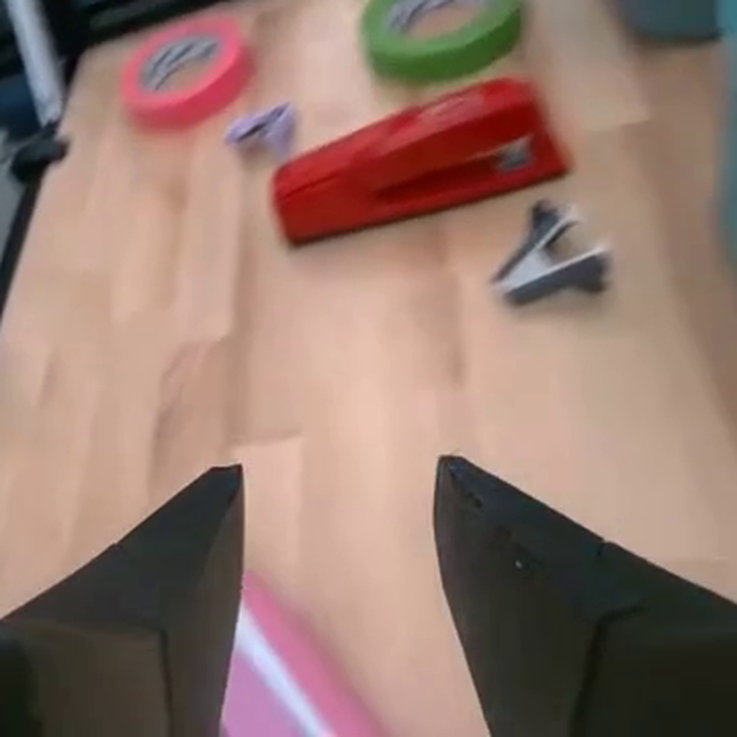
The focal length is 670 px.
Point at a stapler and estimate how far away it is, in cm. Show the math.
Location: (461, 150)
Edge pixels: (274, 206), (546, 121)
Span in pixels = sqrt((546 - 274)^2 + (206 - 121)^2) = 285 px
Actual span: about 16.6 cm
Distance from the camera = focal length * actual span / span in pixels = 670 * 16.6 / 285 = 39.0 cm
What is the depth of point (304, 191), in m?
0.410
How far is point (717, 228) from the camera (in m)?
0.348
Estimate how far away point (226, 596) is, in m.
0.086
